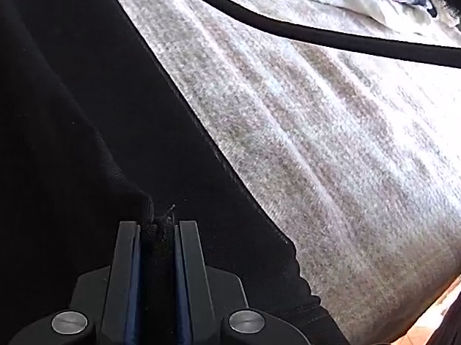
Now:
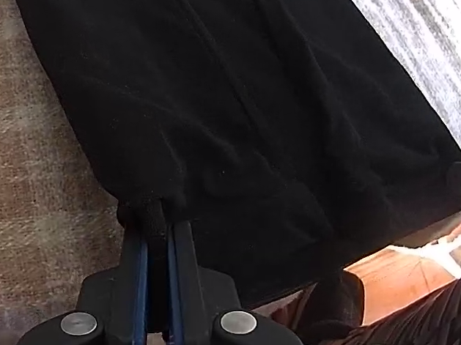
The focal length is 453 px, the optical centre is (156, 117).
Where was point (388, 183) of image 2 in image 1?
out of view
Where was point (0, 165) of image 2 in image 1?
out of view
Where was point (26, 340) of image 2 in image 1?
on the gripper
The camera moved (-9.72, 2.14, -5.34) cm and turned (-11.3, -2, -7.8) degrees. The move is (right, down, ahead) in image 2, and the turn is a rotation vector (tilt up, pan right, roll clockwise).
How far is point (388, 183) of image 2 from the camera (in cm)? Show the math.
Same point in image 1: out of view, so can't triangulate
Depth by eye: about 20.1 cm
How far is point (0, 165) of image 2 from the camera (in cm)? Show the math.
Same point in image 1: out of view, so can't triangulate
Depth by eye: about 14.2 cm
